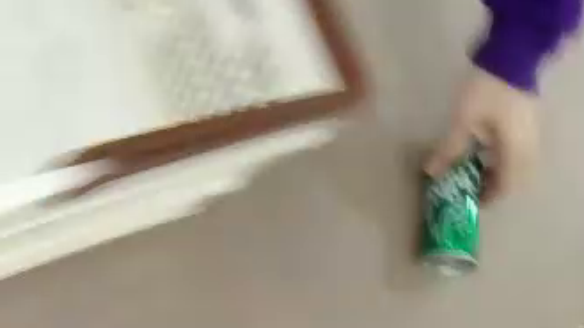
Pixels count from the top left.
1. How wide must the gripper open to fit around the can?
4.8 cm.
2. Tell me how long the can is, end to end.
9.3 cm.
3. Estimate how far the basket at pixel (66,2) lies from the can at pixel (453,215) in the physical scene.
35.5 cm.
